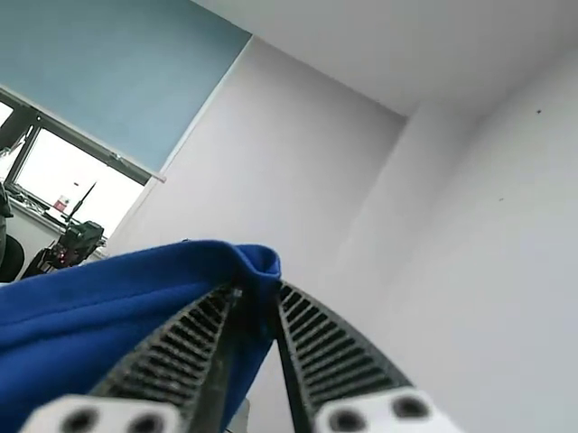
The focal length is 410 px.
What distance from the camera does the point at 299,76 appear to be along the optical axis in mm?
2057

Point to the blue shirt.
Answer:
(91, 325)

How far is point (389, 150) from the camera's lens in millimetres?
1941

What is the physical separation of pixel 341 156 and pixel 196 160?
680 mm

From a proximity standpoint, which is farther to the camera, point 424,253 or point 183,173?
point 183,173

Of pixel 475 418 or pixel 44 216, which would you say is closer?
pixel 475 418

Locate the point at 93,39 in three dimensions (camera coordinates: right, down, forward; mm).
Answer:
(-949, -853, 2047)

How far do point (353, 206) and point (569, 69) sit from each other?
0.915 meters

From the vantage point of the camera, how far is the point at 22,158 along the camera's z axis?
1.823m

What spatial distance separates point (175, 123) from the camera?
194.7 centimetres

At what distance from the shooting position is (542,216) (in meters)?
1.039

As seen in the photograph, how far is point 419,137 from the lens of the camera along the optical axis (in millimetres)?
1807

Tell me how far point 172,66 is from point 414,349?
5.499ft

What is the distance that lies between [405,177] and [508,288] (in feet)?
2.665

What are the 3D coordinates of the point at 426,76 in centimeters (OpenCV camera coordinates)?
(60.8, -57.4, 175.8)

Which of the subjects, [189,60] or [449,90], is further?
[189,60]

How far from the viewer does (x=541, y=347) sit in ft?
2.651

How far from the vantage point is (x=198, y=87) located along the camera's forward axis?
2.005 meters
